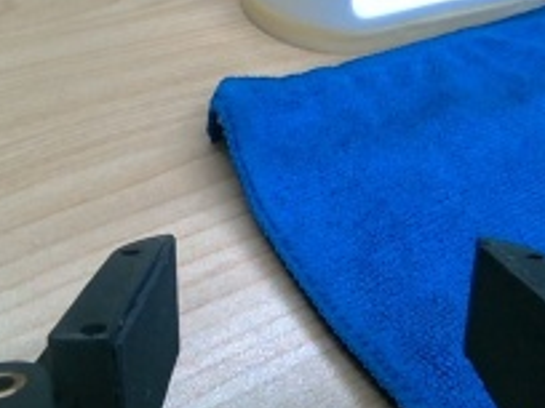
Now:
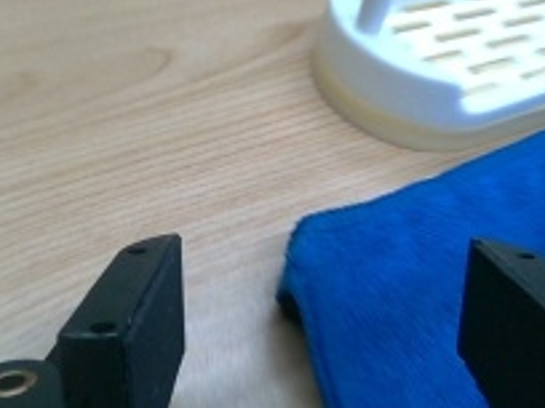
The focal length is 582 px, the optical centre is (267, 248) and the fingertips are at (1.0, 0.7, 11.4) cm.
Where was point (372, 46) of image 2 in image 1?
out of view
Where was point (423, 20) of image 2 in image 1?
out of view
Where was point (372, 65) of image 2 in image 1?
out of view
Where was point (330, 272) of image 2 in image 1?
[248, 115]
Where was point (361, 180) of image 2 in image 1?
[278, 68]
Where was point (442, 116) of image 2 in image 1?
[340, 19]
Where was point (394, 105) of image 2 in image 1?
[301, 12]
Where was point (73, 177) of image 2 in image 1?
[49, 65]
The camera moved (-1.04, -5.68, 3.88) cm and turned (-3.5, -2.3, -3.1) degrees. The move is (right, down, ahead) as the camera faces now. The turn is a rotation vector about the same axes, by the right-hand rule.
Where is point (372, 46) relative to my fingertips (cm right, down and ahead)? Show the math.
Match in image 1: out of view, so can't triangulate
Depth: about 16.1 cm
Right of the camera = (x - centre x) * depth / focal length = (372 - 267) * 16.1 / 582 = 2.9 cm
Down from the camera = (y - centre y) * depth / focal length = (46 - 248) * 16.1 / 582 = -5.6 cm
From the fingertips = (right, down, depth) - fingertips = (2.9, -5.6, 16.1) - (1.0, 0.7, 11.4) = (1.9, -6.3, 4.7) cm
Between the fingers? no
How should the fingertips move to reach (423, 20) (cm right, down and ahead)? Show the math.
Match in image 1: out of view, so can't triangulate
Depth: about 19.8 cm
Right of the camera = (x - centre x) * depth / focal length = (423 - 267) * 19.8 / 582 = 5.3 cm
Down from the camera = (y - centre y) * depth / focal length = (20 - 248) * 19.8 / 582 = -7.8 cm
From the fingertips = (right, down, depth) - fingertips = (5.3, -7.8, 19.8) - (1.0, 0.7, 11.4) = (4.3, -8.5, 8.4) cm
Between the fingers? no
